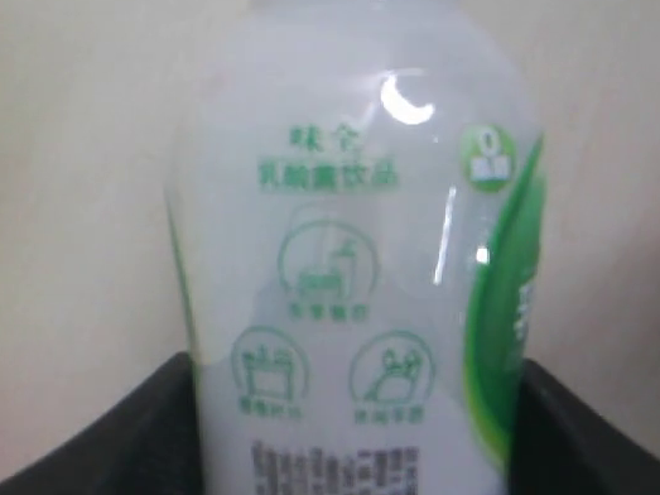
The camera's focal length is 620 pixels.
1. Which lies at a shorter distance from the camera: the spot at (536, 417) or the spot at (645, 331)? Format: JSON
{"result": "spot at (536, 417)"}
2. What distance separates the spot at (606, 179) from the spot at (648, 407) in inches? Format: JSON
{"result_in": 2.3}
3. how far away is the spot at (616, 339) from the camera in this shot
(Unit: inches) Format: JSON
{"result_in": 6.1}
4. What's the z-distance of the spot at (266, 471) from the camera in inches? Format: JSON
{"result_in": 3.7}
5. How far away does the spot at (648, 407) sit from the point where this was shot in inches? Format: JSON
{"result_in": 6.2}
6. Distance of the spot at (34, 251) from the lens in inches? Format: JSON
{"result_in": 6.5}
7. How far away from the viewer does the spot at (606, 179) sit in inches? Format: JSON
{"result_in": 5.8}
